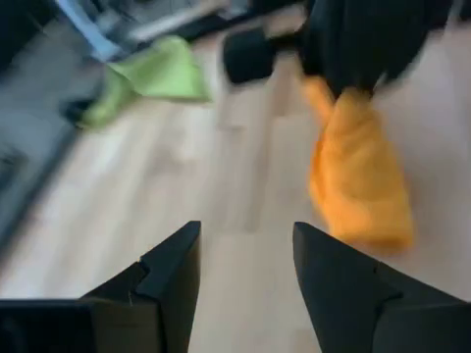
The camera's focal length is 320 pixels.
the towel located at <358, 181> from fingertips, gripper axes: right: 0.090 m, down: 0.024 m, forward: 0.118 m
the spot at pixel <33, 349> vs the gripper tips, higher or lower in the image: lower
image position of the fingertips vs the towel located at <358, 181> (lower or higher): lower
